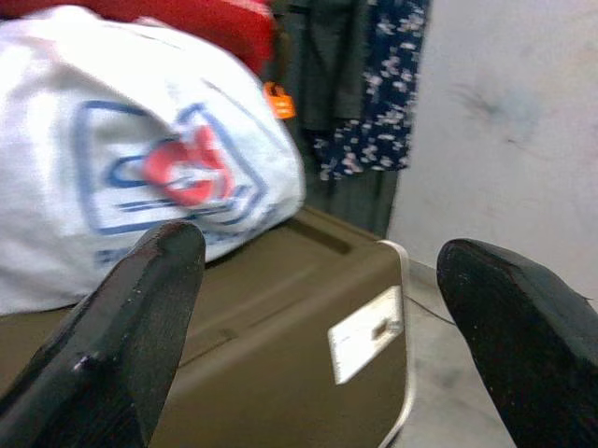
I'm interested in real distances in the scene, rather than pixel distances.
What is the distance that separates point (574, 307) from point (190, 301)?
79mm

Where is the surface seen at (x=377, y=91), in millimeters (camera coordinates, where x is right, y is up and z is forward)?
(210, 368, 1056)

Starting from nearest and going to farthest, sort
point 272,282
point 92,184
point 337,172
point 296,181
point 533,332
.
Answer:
point 533,332
point 92,184
point 272,282
point 296,181
point 337,172

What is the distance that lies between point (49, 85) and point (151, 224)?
0.385 ft

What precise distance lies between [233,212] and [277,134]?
0.381 ft

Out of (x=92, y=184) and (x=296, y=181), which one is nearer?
(x=92, y=184)

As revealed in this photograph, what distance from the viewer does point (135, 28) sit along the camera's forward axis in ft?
1.099

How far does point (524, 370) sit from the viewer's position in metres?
0.068

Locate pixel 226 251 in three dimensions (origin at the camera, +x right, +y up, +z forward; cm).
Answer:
(-6.9, -2.6, 35.4)

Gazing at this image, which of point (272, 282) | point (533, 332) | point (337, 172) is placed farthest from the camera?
point (337, 172)

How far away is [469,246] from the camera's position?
91 mm

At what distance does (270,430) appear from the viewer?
0.886ft

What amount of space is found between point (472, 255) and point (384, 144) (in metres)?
1.084

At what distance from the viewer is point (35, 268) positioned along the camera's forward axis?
264mm

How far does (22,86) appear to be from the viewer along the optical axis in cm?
25.8

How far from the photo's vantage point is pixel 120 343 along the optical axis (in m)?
0.058

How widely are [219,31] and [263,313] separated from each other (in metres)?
0.304

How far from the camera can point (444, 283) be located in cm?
10.1

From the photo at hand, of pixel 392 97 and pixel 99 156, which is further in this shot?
pixel 392 97

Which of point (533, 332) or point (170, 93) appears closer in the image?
point (533, 332)

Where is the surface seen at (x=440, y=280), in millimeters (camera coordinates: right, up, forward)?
(38, -16, 104)

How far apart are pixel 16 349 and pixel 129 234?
100mm

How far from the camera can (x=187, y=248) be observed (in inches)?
3.51
